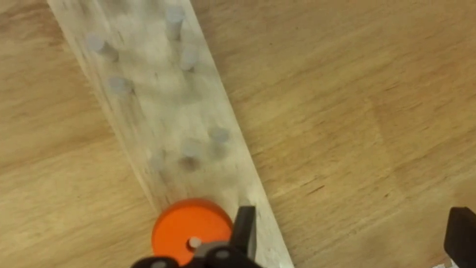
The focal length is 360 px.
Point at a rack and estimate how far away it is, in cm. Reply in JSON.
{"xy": [165, 115], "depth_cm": 16.5}
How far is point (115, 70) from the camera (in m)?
0.157
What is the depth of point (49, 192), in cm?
16.8
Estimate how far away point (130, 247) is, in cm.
18.4
